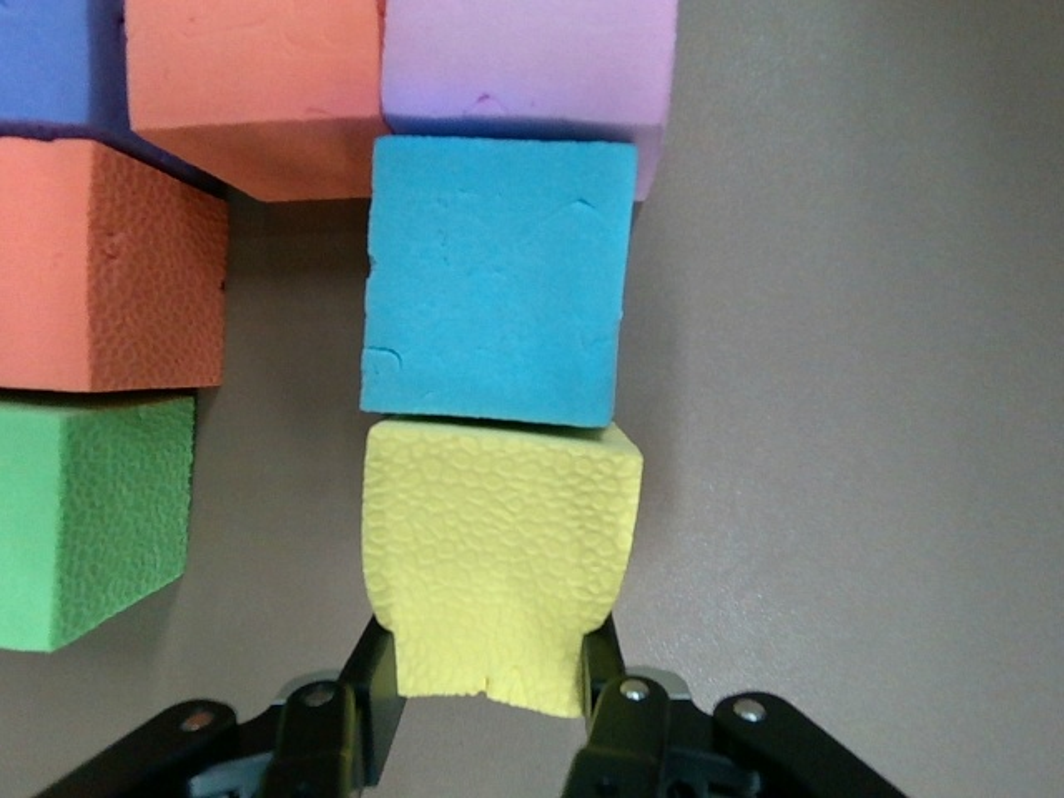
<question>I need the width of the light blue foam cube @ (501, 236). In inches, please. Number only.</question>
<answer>2.2</answer>
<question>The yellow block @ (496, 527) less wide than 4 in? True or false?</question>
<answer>True.</answer>
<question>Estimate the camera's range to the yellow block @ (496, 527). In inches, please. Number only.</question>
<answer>5.2</answer>
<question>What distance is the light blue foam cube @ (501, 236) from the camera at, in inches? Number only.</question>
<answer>5.5</answer>
